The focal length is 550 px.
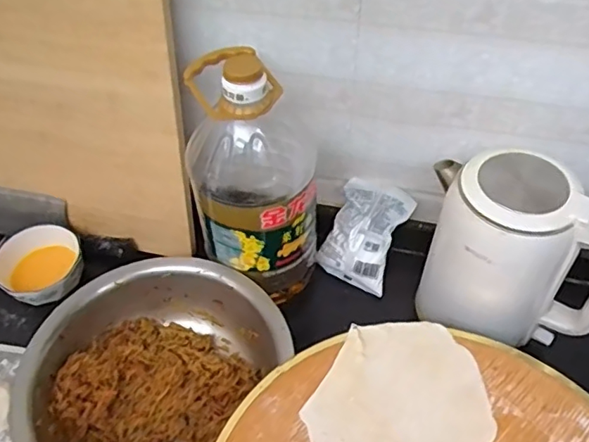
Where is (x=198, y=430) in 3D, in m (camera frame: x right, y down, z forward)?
(-0.117, 0.254, 0.666)

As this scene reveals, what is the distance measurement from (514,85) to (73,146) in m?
0.60

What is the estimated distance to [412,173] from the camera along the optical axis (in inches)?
31.21

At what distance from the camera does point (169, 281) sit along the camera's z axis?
29.23 inches

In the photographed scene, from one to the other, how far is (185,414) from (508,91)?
54.2 centimetres

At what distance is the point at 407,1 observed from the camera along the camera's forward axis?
0.58 m

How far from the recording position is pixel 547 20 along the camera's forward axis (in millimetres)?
566

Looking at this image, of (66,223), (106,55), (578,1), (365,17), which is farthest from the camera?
(66,223)

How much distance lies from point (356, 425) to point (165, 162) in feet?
1.38

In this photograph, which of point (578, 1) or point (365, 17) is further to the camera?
point (365, 17)

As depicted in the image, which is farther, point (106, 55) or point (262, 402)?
point (106, 55)

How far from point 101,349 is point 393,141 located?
1.551 ft

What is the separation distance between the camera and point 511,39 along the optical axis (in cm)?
59.1

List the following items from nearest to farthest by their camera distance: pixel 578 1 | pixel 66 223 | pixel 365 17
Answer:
pixel 578 1 → pixel 365 17 → pixel 66 223

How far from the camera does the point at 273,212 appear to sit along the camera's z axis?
638mm

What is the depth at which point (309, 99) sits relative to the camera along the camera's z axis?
2.301 ft

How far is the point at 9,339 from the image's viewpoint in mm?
784

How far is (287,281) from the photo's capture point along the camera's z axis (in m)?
0.76

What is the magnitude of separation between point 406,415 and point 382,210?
299 mm

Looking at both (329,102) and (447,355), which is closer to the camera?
(447,355)

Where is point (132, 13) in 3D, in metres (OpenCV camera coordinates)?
(-0.189, -0.243, 0.639)

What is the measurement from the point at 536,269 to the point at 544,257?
1.9 cm

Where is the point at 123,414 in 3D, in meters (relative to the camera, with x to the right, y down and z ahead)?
(-0.210, 0.238, 0.672)
